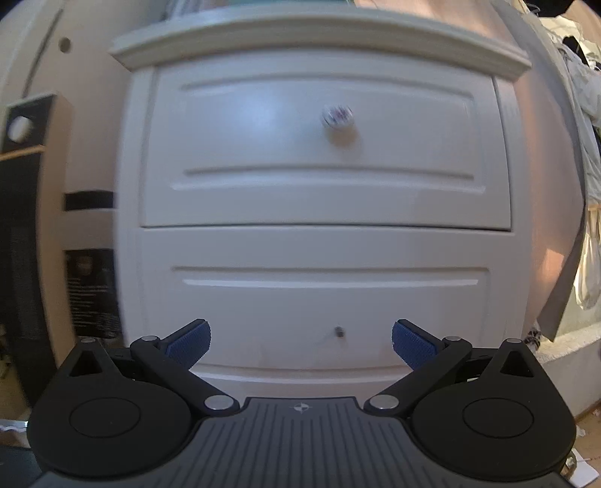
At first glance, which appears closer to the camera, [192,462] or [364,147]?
[192,462]

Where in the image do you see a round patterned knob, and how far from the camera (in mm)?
(336,116), 222 mm

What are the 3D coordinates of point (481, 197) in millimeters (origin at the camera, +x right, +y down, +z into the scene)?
(188, -60, 245)

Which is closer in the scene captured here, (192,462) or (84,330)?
(192,462)

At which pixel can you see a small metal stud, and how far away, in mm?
(339,330), 253 mm

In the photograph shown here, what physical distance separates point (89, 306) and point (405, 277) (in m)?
0.509

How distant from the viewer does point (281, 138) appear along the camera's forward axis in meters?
0.245

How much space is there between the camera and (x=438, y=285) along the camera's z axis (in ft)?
0.816

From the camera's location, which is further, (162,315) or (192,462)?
(162,315)

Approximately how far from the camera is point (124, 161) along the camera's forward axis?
24.7 cm

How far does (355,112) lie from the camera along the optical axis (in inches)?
9.51

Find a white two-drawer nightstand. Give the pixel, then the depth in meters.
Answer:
(323, 240), 0.248 meters

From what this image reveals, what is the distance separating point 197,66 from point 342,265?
0.261m

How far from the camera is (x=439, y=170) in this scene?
0.244 meters

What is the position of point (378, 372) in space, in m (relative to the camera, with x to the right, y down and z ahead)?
(0.078, 0.117, 0.256)

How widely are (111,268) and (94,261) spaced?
0.038 m

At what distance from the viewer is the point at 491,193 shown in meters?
0.245

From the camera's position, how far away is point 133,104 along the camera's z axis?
0.790 feet

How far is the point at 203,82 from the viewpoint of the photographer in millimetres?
242

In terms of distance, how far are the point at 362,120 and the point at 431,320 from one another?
204 mm
